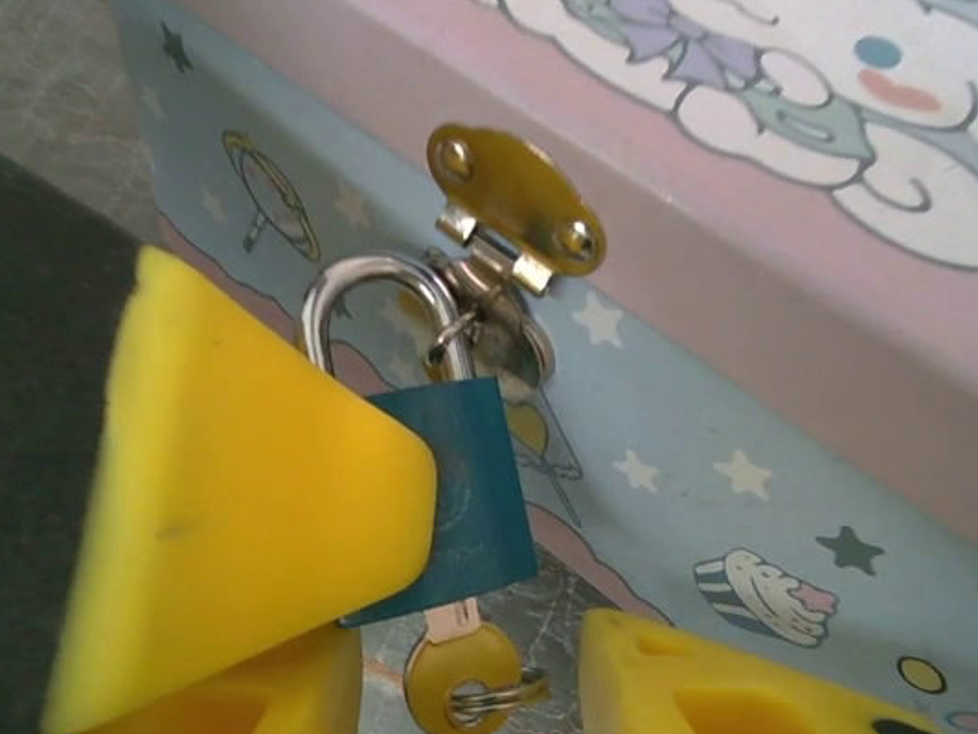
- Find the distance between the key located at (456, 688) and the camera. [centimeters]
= 8.5
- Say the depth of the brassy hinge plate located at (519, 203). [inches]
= 3.1
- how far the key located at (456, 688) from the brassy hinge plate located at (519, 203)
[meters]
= 0.057
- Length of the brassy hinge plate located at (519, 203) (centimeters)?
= 2.3
